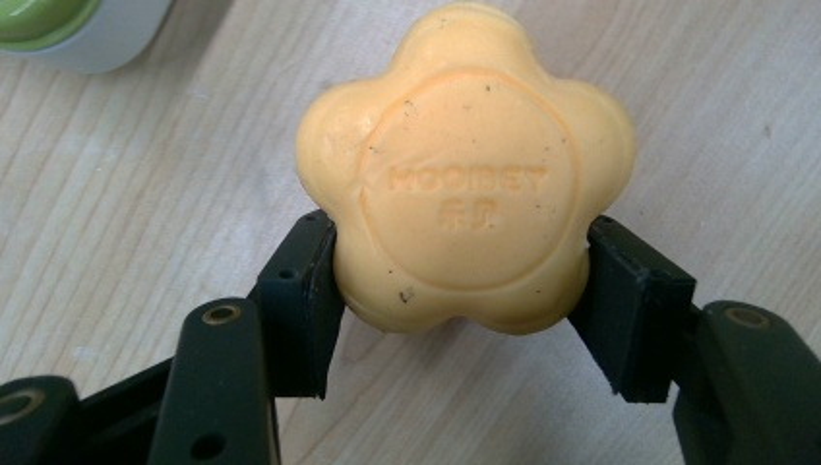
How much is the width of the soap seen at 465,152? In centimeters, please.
I'd estimate 5.4 cm.

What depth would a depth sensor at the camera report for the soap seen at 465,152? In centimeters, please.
It's 6.2 cm away.

